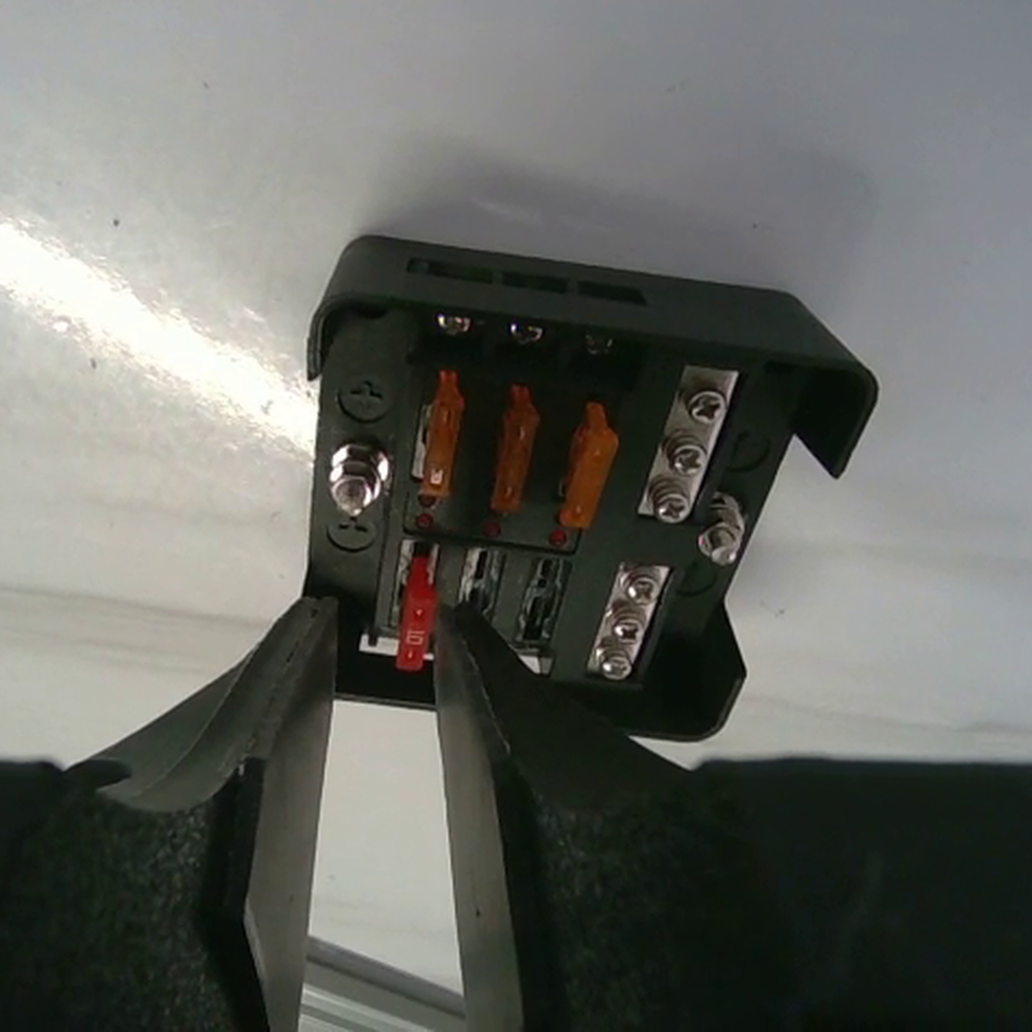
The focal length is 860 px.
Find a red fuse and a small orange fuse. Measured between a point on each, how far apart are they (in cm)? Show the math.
Red fuse: pixel (416, 628), depth ≈ 17.1 cm
Small orange fuse: pixel (595, 443), depth ≈ 14.2 cm
Offset in the image plane ≈ 4.5 cm
Depth offset = 17.1 − 14.2 = 2.9 cm
Total distance = √(offset in the image plane² + depth offset²) = √(4.5² + 2.9²) = 5.4 cm
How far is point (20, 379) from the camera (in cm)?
17.4
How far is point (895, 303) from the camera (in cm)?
15.2
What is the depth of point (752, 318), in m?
0.141
